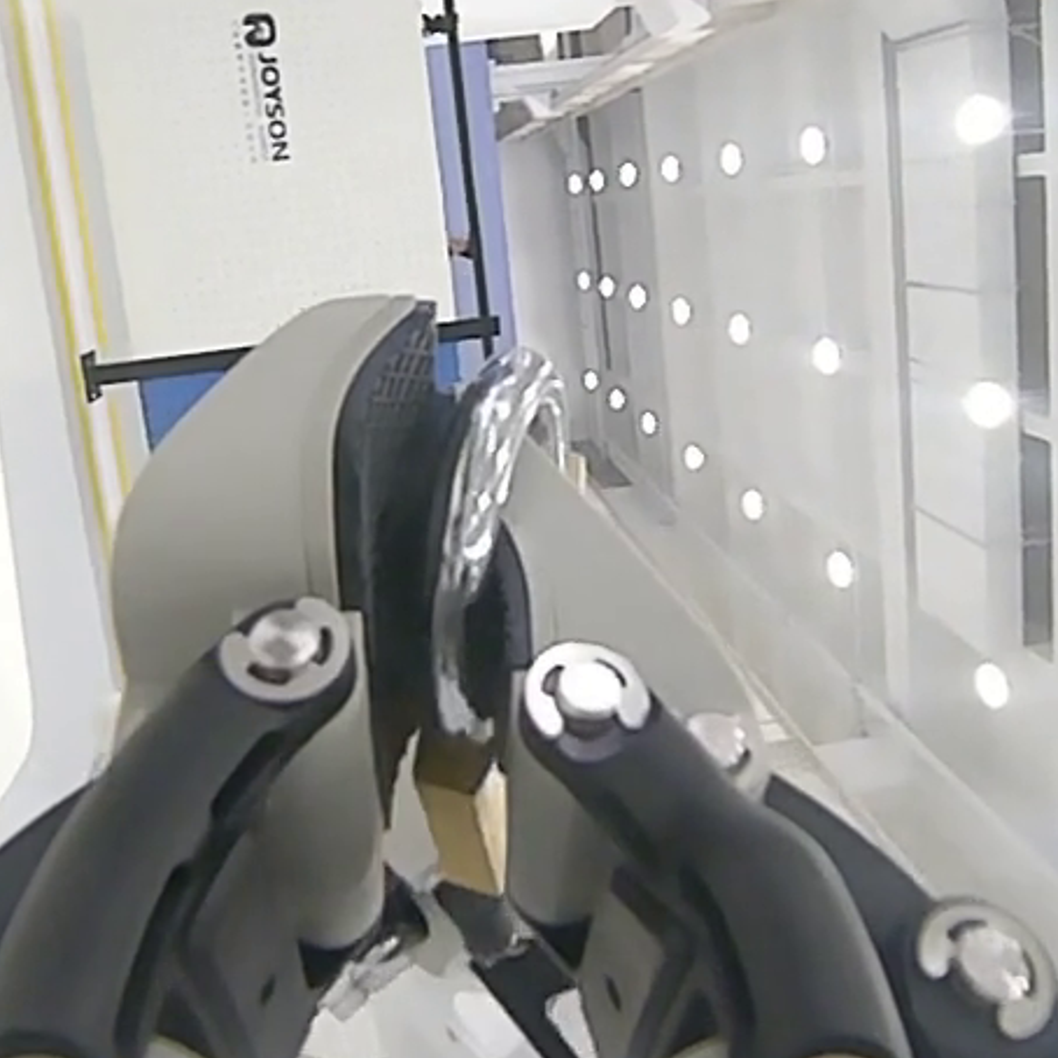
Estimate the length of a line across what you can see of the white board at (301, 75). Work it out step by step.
Actual span ≈ 91.8 cm
Edges: (79, 106), (425, 59)
Apparent span = sqrt((425 - 79)^2 + (106 - 59)^2) = 349 px
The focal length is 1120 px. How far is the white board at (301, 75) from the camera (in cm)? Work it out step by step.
Distance = focal length * actual span / apparent span = 1120 * 91.8 / 349 = 294.6 cm
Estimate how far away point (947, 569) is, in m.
8.02
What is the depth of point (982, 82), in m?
7.28
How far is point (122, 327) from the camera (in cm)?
302.9
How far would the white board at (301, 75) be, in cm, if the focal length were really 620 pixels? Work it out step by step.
Distance = focal length * actual span / apparent span = 620 * 91.8 / 349 = 163.1 cm
